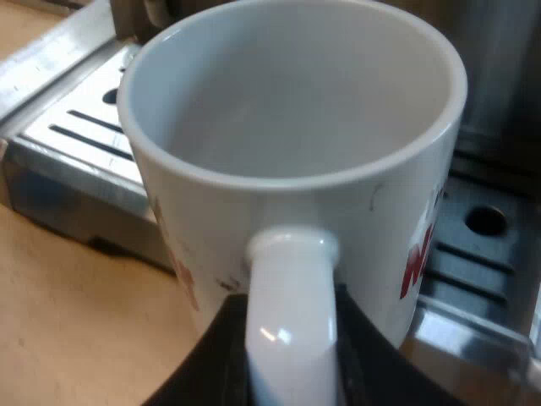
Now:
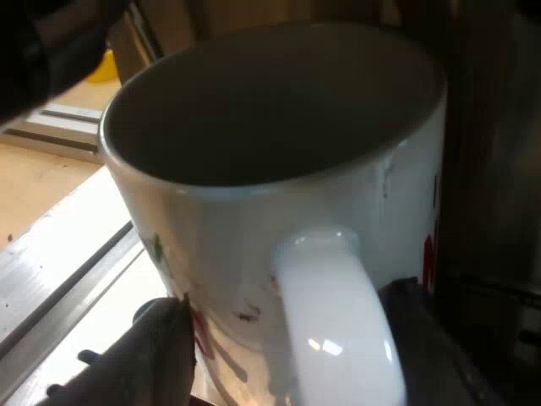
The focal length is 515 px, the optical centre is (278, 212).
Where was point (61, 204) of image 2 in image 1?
[49, 32]
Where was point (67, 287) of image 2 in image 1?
[55, 80]
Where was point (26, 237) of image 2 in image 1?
[24, 50]
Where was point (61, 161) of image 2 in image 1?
[42, 15]
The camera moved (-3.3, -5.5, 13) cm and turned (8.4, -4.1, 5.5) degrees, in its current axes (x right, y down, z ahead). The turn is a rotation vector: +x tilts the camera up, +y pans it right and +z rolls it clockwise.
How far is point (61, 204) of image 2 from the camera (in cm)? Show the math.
In image 1: (49, 32)
Lens distortion: small
Corrected for the turn = (49, 32) rotated by (-8.4, 4.1, -5.5) degrees = (87, 136)
Disparity in y = 136 - 204 = -68 px
Pixels from centre = 136 - 212 = -76 px
Depth = (focal length * move down - pixels from centre * move ahead) / disparity = (515 * (-5.5) - (-76) * 13) / (-68) = (-2832.5 - (-988)) / (-68) = -1844.5 / (-68) = 27.1 cm
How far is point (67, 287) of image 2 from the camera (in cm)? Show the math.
In image 1: (55, 80)
Lens distortion: small
Corrected for the turn = (55, 80) rotated by (-8.4, 4.1, -5.5) degrees = (95, 179)
Disparity in y = 179 - 287 = -108 px
Pixels from centre = 179 - 212 = -33 px
Depth = (focal length * move down - pixels from centre * move ahead) / disparity = (515 * (-5.5) - (-33) * 13) / (-108) = (-2832.5 - (-429)) / (-108) = -2403.5 / (-108) = 22.3 cm
